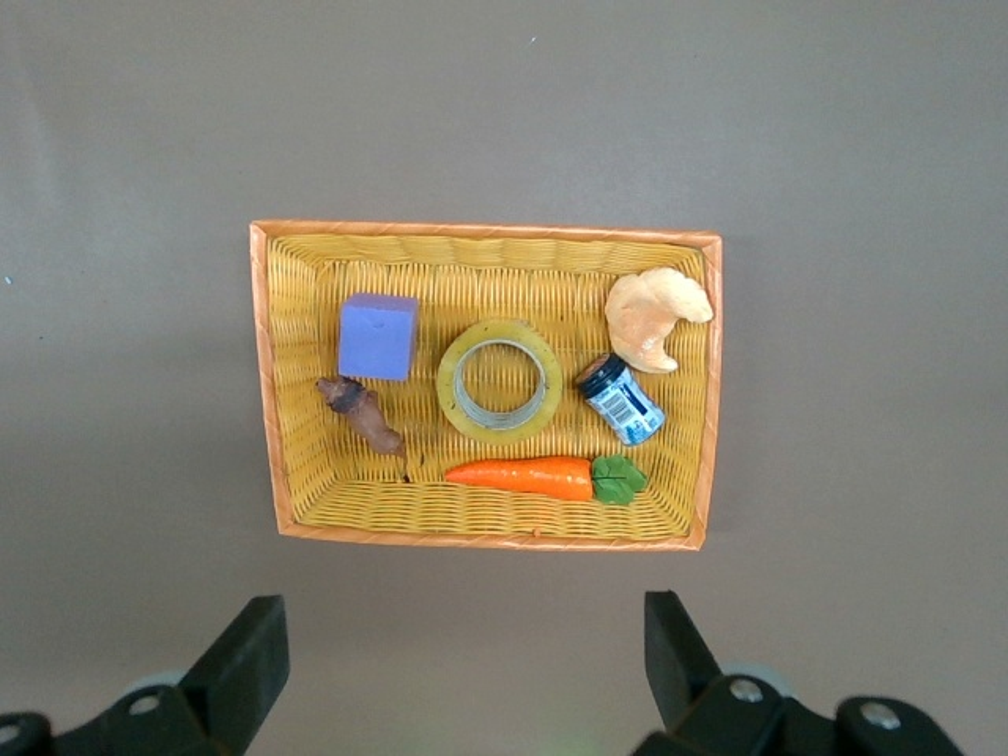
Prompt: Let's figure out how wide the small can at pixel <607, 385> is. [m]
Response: 0.042 metres.

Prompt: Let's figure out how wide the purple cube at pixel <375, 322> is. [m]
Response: 0.064 metres.

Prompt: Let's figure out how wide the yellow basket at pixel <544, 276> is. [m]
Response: 0.394 metres.

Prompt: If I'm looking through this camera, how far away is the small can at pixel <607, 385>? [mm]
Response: 545 millimetres.

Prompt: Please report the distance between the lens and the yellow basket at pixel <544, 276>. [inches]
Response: 22.2 inches.

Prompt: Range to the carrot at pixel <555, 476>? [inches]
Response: 22.7 inches.

